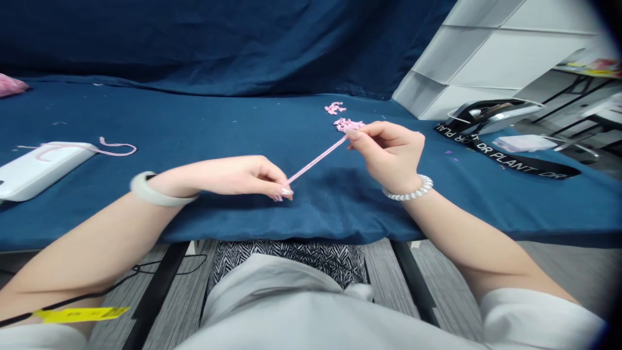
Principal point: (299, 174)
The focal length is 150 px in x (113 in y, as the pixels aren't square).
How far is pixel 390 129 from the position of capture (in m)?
0.156

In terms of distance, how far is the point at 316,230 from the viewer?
224 mm

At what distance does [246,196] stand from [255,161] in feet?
0.338

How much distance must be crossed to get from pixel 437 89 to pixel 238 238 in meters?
0.698

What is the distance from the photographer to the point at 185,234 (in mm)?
210

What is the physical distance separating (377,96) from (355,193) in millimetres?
597

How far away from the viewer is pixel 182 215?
22.5cm

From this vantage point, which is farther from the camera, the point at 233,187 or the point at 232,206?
the point at 232,206

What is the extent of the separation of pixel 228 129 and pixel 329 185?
0.316 m

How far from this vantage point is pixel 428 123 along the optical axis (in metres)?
0.504

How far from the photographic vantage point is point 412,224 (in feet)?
0.804

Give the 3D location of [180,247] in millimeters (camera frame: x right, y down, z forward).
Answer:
(-243, 199, 314)

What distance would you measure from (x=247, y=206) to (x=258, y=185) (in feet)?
0.290

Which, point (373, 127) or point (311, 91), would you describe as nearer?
point (373, 127)

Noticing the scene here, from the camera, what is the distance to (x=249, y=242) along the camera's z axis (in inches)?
15.50

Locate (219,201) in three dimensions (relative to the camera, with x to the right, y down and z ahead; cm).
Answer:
(-12.3, 5.5, 23.8)

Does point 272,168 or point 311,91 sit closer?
point 272,168

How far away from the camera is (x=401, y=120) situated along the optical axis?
0.514 metres

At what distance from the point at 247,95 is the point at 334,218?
24.81 inches

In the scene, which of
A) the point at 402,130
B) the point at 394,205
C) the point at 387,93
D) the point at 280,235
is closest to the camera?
the point at 402,130

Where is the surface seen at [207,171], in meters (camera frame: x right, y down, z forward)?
(-0.091, -0.004, 0.151)

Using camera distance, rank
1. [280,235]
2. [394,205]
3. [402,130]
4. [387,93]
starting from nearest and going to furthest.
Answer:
[402,130], [280,235], [394,205], [387,93]

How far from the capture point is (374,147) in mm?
163
